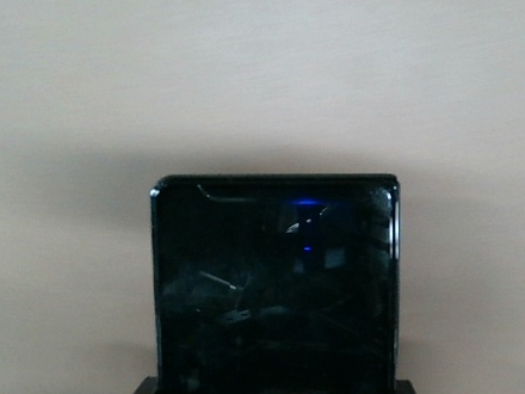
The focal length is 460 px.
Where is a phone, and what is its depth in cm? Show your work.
Location: (277, 266)
Edge pixels: (158, 338), (396, 338)
Size in the image = 396 - 158 = 238 px
True size ≈ 6.8 cm
Distance from the camera = focal length · true size / size in the image = 460 · 6.8 / 238 = 13.1 cm
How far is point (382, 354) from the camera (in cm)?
13.0
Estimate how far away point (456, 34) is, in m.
0.16
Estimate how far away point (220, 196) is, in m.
0.13
